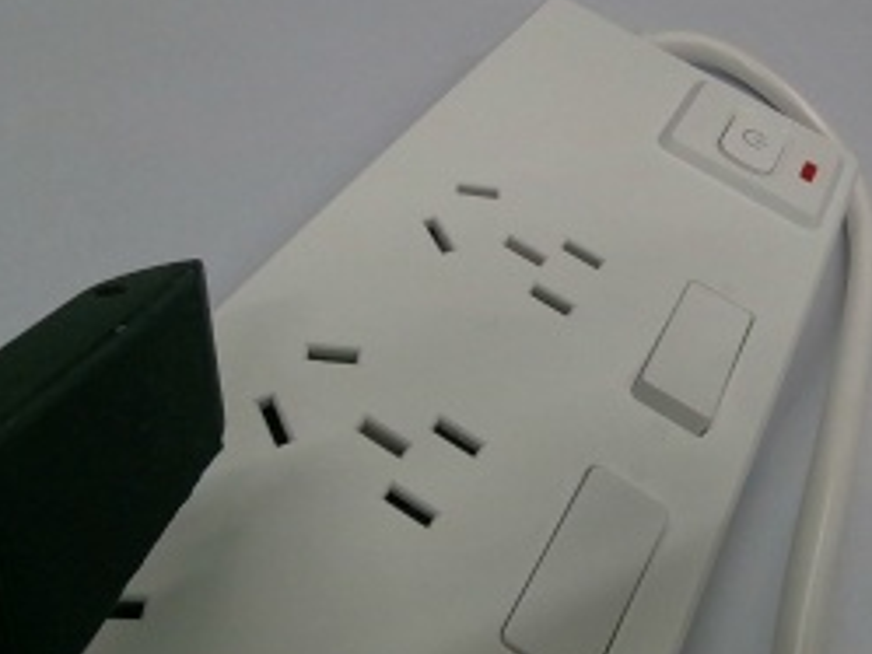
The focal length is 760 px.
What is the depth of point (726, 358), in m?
0.137
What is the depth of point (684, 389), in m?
0.131
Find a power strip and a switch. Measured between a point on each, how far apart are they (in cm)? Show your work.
Power strip: at (506, 340), depth ≈ 12.8 cm
Switch: at (681, 379), depth ≈ 13.2 cm
Offset in the image plane ≈ 3.1 cm
Depth offset = 13.2 - 12.8 = 0.4 cm
Straight-line distance = √(offset in the image plane² + depth offset²) = √(3.1² + 0.4²) = 3.1 cm
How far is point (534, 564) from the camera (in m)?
0.108
